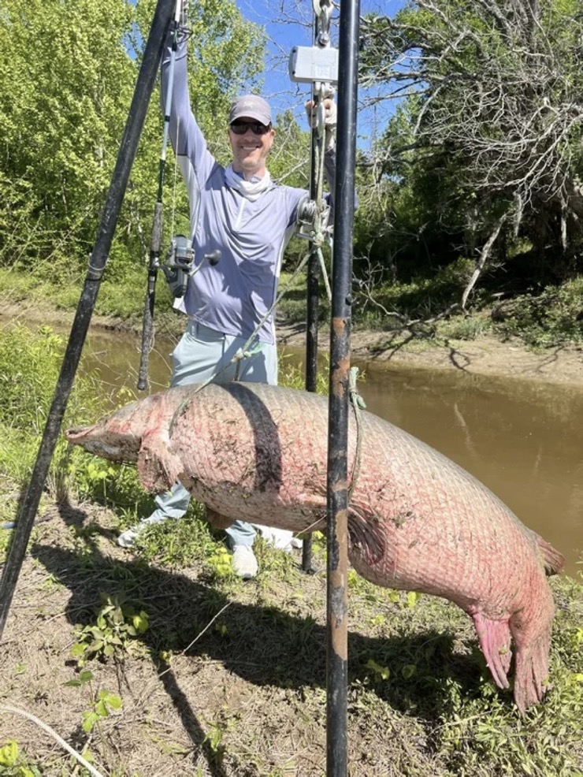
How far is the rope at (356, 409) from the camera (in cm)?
178.4
